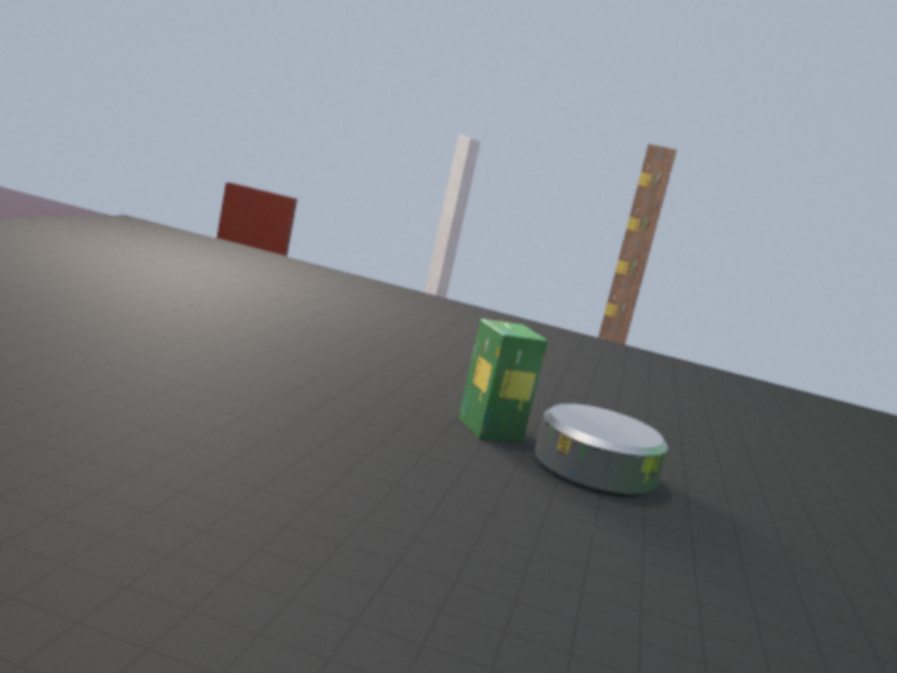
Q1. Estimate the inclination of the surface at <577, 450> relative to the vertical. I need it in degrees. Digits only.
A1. 0

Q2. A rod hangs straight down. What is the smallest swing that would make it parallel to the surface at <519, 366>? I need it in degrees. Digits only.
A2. 0

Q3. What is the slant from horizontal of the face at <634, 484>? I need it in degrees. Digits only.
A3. 90

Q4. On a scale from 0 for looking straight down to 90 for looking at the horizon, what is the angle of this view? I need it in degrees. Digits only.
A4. 78

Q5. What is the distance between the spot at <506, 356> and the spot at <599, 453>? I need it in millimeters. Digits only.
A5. 96

